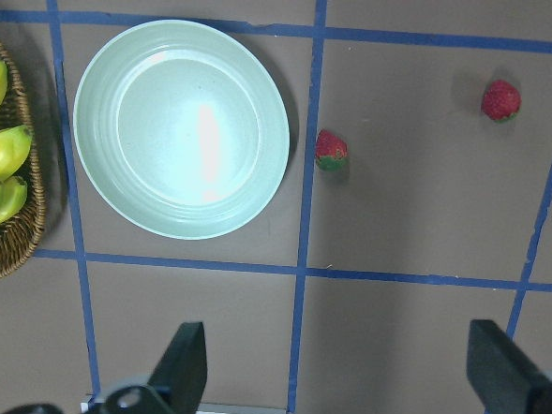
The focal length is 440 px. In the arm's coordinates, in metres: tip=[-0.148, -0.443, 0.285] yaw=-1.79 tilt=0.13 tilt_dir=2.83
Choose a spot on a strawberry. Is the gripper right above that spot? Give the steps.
Strawberry: at (501, 100)
Going straight down, the gripper lands at: (326, 172)
Offset right in the picture ≈ 0.150 m
Offset up in the picture ≈ 0.063 m
Picture right, in the arm's axes = (cos(yaw), sin(yaw)) = (cos(-1.79), sin(-1.79)) = (-0.217, -0.976)
Picture up, in the arm's axes = (-sin(yaw), cos(yaw)) = (0.976, -0.217)
Move = offset right × picture right + offset up × picture up = 0.150 × (-0.217, -0.976) + 0.063 × (0.976, -0.217) = (0.029, -0.160) m
Target = tip + move = (-0.148, -0.443) + (0.029, -0.160) = (-0.119, -0.603) m
Distance to move = √(0.029² + (-0.160)²) = 0.163 m
Lined up (within 0.02 m)? 0.163 ≥ 0.02, so no
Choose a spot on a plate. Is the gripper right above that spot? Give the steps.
Plate: at (181, 126)
Going straight down, the gripper lands at: (326, 172)
Offset right in the picture ≈ -0.136 m
Offset up in the picture ≈ 0.042 m
Picture right, in the arm's axes = (cos(yaw), sin(yaw)) = (cos(-1.79), sin(-1.79)) = (-0.217, -0.976)
Picture up, in the arm's axes = (-sin(yaw), cos(yaw)) = (0.976, -0.217)
Move = offset right × picture right + offset up × picture up = -0.136 × (-0.217, -0.976) + 0.042 × (0.976, -0.217) = (0.071, 0.124) m
Target = tip + move = (-0.148, -0.443) + (0.071, 0.124) = (-0.077, -0.319) m
Distance to move = √(0.071² + 0.124²) = 0.143 m
Lined up (within 0.02 m)? 0.143 ≥ 0.02, so no
